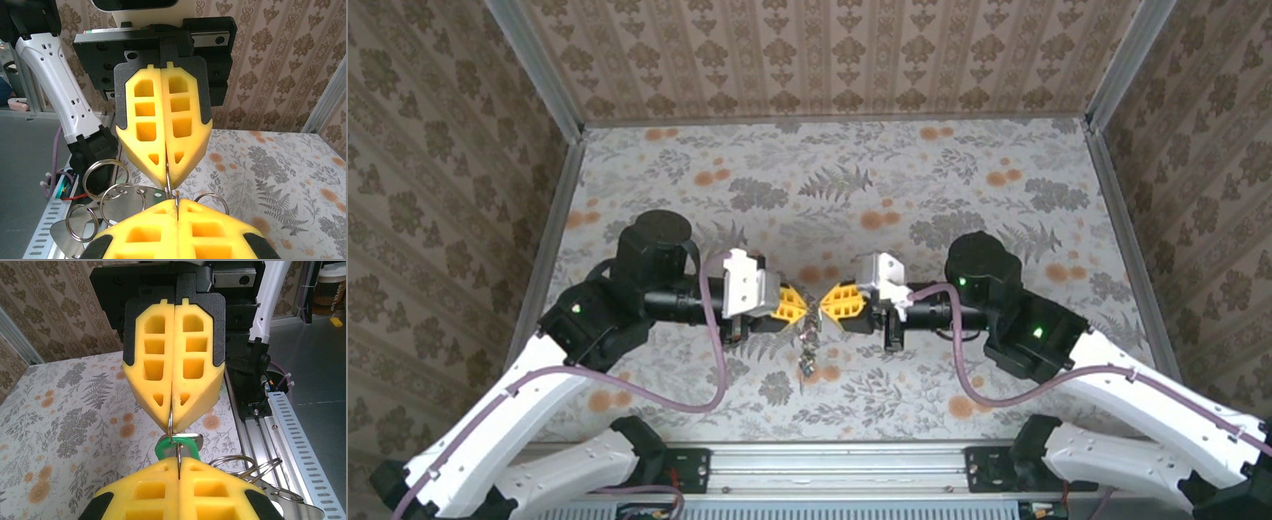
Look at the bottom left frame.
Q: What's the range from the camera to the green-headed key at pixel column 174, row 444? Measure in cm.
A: 10.2 centimetres from the camera.
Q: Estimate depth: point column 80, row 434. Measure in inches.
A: Point column 80, row 434 sits about 20.8 inches away.
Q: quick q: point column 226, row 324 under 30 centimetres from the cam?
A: Yes
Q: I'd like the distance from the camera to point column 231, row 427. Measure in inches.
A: That's 18.4 inches.
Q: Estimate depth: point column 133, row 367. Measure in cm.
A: 10.4 centimetres from the camera.
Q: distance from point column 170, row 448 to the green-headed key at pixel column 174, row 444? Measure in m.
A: About 0.003 metres.
